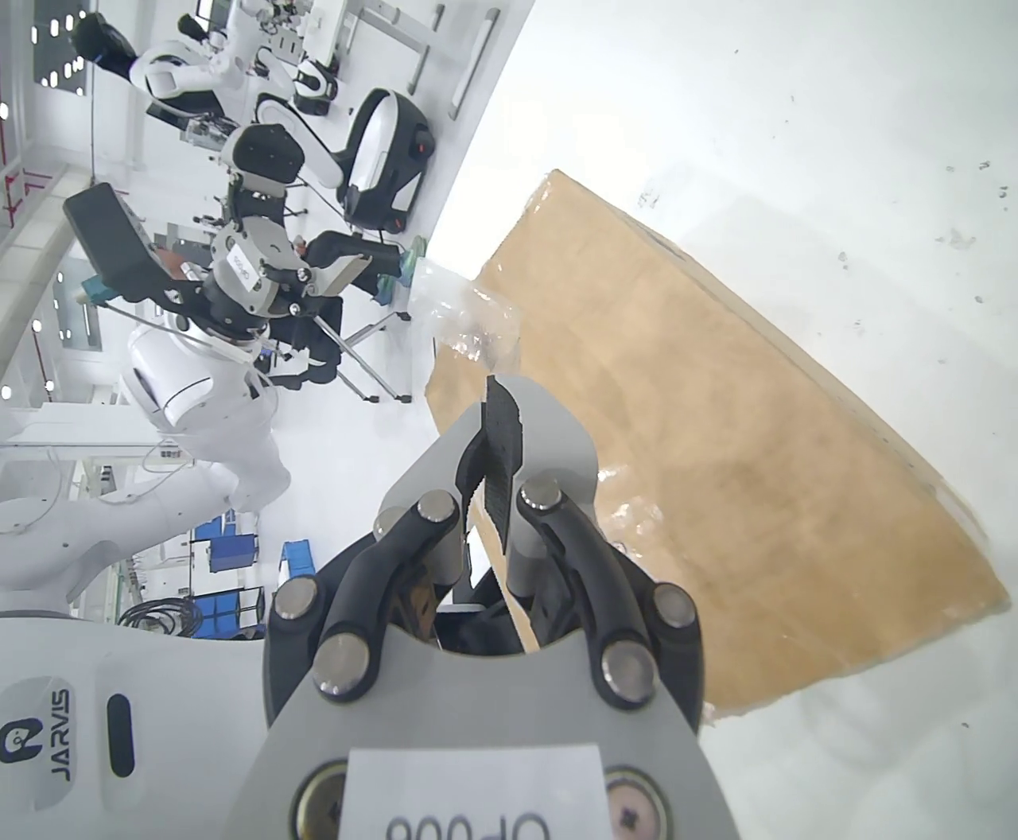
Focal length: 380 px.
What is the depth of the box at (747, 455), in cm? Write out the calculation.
Actual size: about 26.3 cm
Endpoints: (586, 188), (874, 664)
Size in the image = sqrt((874 - 586)^2 + (664 - 188)^2) = 556 px
Distance from the camera = focal length * actual size / size in the image = 380 * 26.3 / 556 = 18.0 cm
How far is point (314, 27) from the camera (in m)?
1.629
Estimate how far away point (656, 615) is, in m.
0.067
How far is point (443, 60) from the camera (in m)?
1.930
